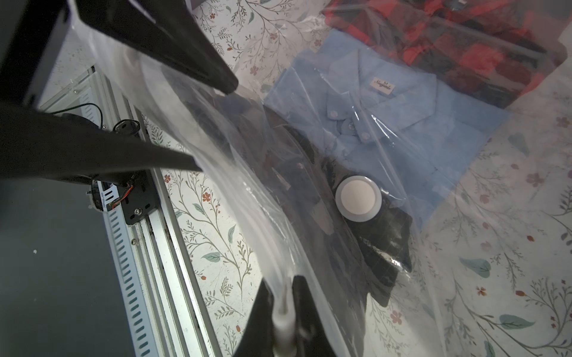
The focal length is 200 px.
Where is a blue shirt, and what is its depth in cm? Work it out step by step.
Position in the image: (408, 135)
Edge pixels: (305, 50), (464, 171)
Size in pixels = sqrt((464 - 305)^2 + (171 - 50)^2) = 200 px
True size: about 30.4 cm
Distance from the camera = focal length * true size / size in pixels = 200 * 30.4 / 200 = 30.4 cm
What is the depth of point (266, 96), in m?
0.366
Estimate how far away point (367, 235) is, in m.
0.273
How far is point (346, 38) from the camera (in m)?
0.341
